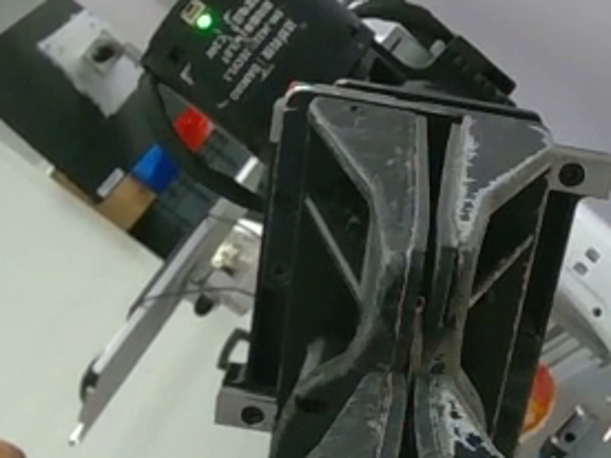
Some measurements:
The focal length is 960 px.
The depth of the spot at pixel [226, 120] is 0.3 m.
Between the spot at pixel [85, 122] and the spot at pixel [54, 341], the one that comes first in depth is the spot at pixel [85, 122].
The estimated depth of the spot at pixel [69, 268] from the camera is 3.1 m.
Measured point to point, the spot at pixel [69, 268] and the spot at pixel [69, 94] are 1.9 m apart.
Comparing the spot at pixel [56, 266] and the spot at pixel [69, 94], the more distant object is the spot at pixel [56, 266].
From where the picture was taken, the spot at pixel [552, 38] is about 0.8 m away.
